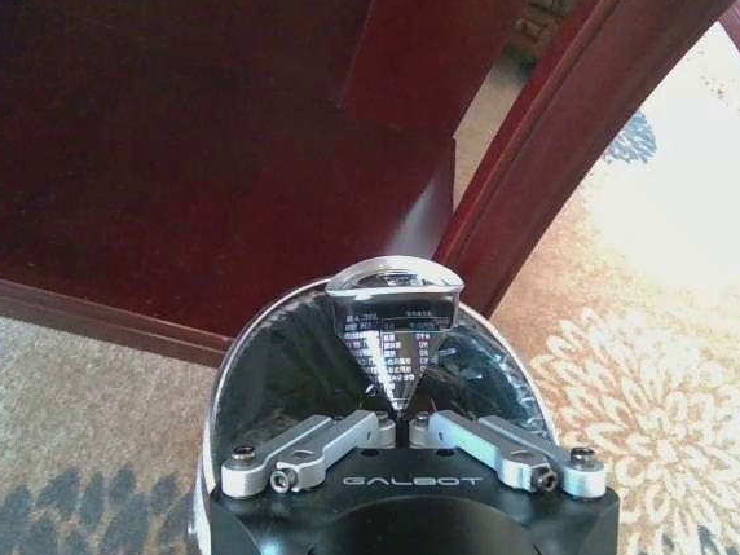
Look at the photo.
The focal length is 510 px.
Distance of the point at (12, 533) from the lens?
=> 42.1 cm
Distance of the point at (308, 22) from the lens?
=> 68.5 cm
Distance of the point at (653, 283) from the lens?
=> 91.3 cm
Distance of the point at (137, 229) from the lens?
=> 55.1 cm
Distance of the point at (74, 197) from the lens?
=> 55.0 cm
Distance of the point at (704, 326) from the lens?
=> 89.1 cm
